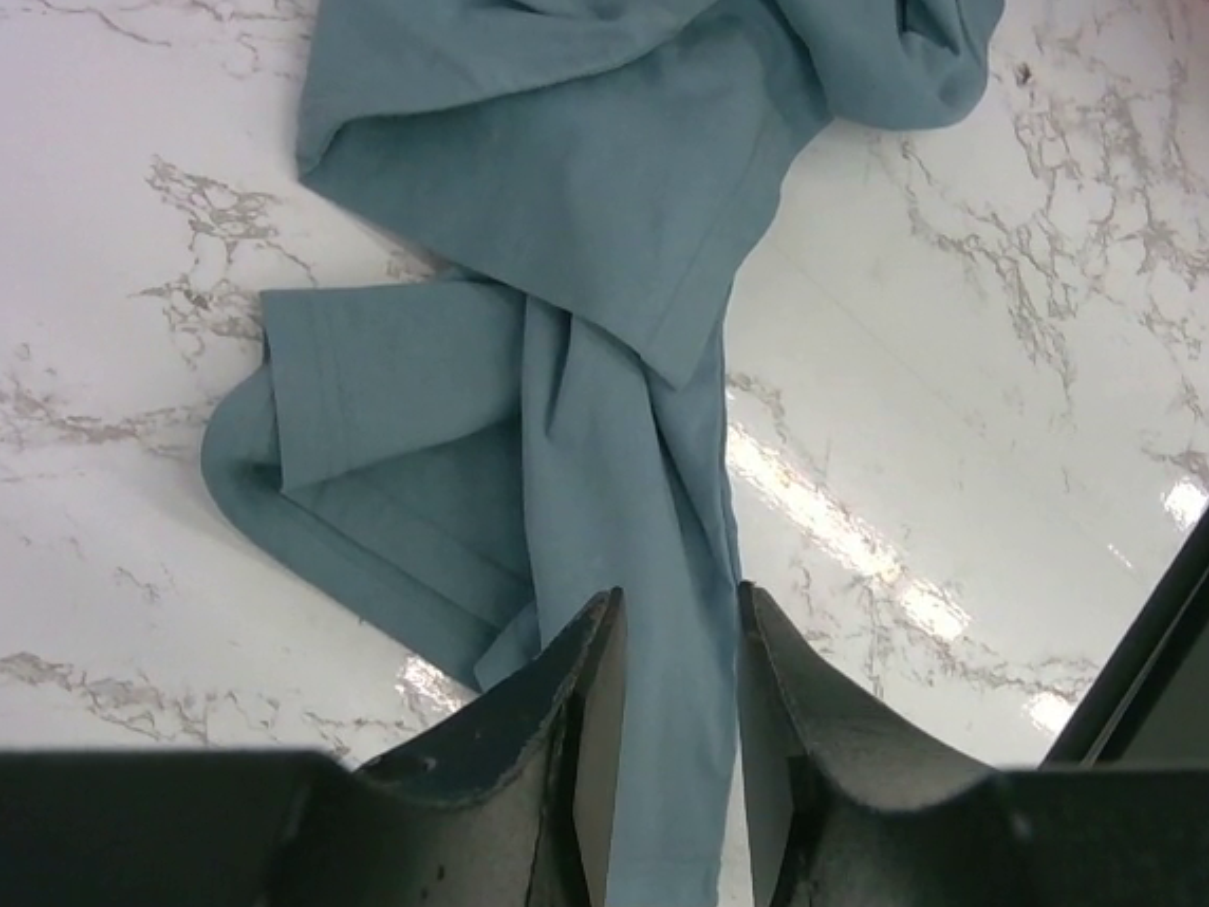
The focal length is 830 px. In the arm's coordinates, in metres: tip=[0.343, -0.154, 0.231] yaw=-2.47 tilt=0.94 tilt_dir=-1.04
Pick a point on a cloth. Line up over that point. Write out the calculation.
Cloth: pixel (485, 447)
Going straight down, the gripper lands at: (593, 571)
Gap right in the picture ≈ -0.043 m
Gap up in the picture ≈ 0.051 m
Picture right, in the arm's axes = (cos(yaw), sin(yaw)) = (cos(-2.47), sin(-2.47)) = (-0.783, -0.622)
Picture up, in the arm's axes = (-sin(yaw), cos(yaw)) = (0.622, -0.783)
Move = gap right × picture right + gap up × picture up = -0.043 × (-0.783, -0.622) + 0.051 × (0.622, -0.783) = (0.065, -0.013) m
Target = tip + move = (0.343, -0.154) + (0.065, -0.013) = (0.408, -0.167) m
Distance to move = √(0.065² + (-0.013)²) = 0.066 m
Lined up already (within 0.02 m)? 0.066 ≥ 0.02, so no
